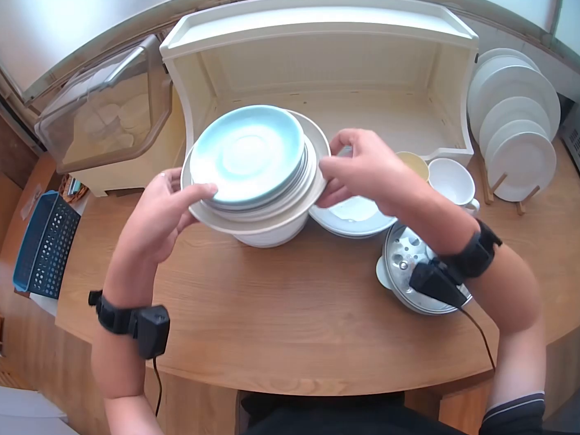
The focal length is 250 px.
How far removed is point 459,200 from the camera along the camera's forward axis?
401 mm

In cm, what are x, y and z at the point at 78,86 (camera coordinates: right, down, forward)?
(-39.3, -24.6, 30.0)

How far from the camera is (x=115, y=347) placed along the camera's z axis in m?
0.198

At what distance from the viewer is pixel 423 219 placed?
8.04 inches

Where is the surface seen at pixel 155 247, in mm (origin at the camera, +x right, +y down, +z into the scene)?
(-131, 30, 223)

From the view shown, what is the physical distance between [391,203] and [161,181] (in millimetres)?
239

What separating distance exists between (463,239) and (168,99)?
0.513 metres

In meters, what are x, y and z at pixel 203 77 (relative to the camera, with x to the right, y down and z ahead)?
(-0.196, -0.324, 0.495)

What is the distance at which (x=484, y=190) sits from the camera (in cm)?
42.7

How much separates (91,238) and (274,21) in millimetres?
592

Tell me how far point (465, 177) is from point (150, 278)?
524 mm

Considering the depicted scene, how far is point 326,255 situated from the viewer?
1.356ft

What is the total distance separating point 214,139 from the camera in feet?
0.963

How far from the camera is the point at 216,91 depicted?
1.841ft

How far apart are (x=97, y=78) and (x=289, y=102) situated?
0.452 meters

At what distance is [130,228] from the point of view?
0.673ft

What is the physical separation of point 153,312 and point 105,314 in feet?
0.184

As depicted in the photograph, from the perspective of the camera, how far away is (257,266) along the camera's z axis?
0.415 m
